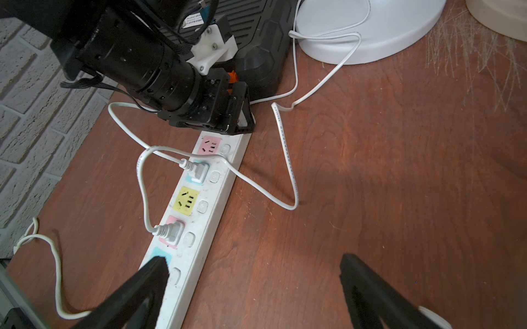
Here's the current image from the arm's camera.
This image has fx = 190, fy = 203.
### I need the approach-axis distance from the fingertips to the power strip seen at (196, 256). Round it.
9 centimetres

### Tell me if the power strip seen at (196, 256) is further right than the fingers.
no

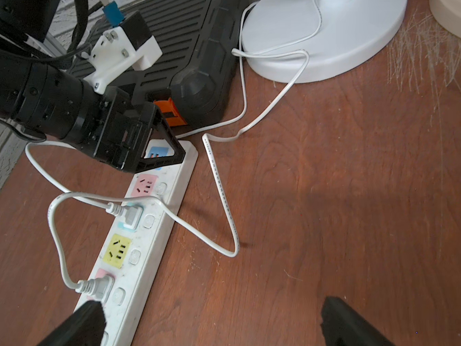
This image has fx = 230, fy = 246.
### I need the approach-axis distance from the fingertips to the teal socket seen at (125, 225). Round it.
17 centimetres

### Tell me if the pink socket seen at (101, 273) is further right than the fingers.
no

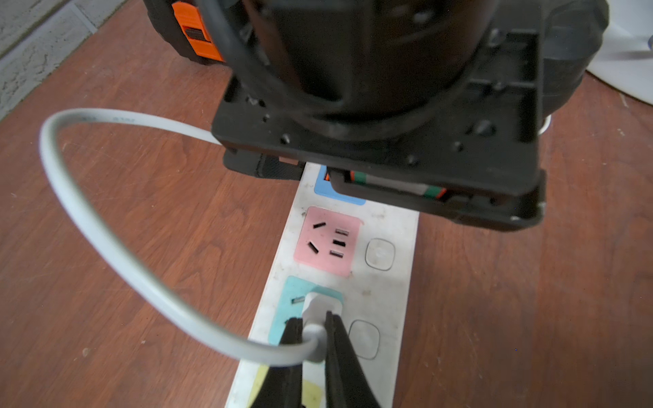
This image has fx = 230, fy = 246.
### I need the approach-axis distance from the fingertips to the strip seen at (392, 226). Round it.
6 centimetres

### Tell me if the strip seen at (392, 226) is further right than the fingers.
yes

